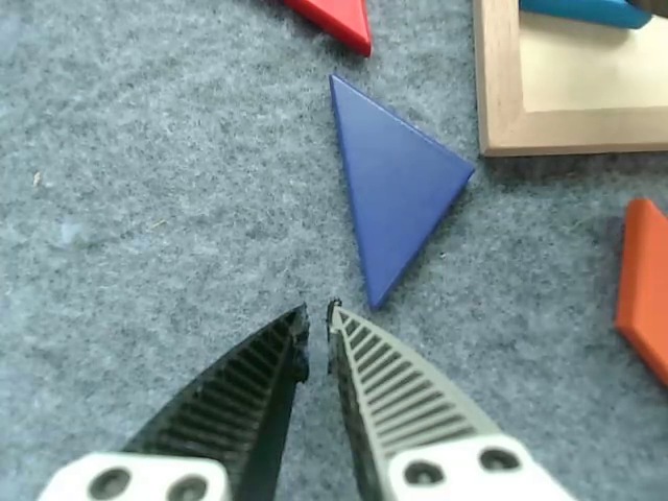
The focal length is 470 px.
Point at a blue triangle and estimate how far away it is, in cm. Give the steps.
Pixel: (407, 180)
Endpoints: (349, 192), (471, 170)
Size in the image = √((471 - 349)² + (192 - 170)²) = 124 px
Real size ≈ 3.3 cm
Depth = focal length · real size / size in the image = 470 · 3.3 / 124 = 12.5 cm
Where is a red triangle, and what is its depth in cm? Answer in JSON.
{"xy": [341, 18], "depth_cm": 12.9}
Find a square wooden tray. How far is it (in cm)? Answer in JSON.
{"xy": [567, 86], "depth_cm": 13.2}
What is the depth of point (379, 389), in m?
0.09
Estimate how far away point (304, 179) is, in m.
0.14
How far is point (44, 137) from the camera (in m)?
0.14
